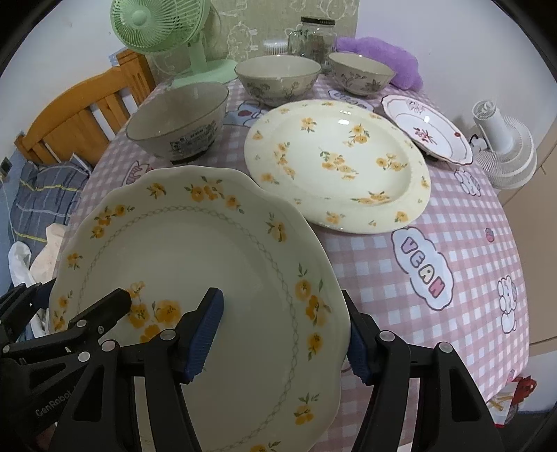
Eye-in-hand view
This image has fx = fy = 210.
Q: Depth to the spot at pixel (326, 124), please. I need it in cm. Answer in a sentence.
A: The distance from the camera to the spot at pixel (326, 124) is 24.6 centimetres.
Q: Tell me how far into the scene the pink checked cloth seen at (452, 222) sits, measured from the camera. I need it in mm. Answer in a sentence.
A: Relative to the camera, the pink checked cloth seen at (452, 222) sits at a depth of 198 millimetres.
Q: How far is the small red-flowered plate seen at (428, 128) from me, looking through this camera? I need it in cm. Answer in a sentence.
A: Relative to the camera, the small red-flowered plate seen at (428, 128) sits at a depth of 27.4 centimetres.
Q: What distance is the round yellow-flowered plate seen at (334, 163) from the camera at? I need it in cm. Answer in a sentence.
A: From the lens, the round yellow-flowered plate seen at (334, 163) is about 22.6 centimetres away.
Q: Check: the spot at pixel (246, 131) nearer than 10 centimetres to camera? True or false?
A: False
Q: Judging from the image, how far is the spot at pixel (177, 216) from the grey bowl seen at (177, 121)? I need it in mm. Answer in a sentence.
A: Between the spot at pixel (177, 216) and the grey bowl seen at (177, 121), the distance is 175 millimetres.
